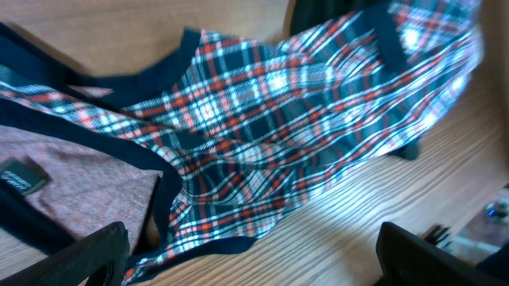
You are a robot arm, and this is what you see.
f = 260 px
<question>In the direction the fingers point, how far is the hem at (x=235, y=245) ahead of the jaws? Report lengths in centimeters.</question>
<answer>Looking down the gripper's axis, the fingertips are behind the hem at (x=235, y=245) by 13.6 centimeters.</answer>
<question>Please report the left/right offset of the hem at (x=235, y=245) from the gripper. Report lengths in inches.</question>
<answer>The TCP must translate sideways to align with the hem at (x=235, y=245), by 0.8 inches to the left.</answer>
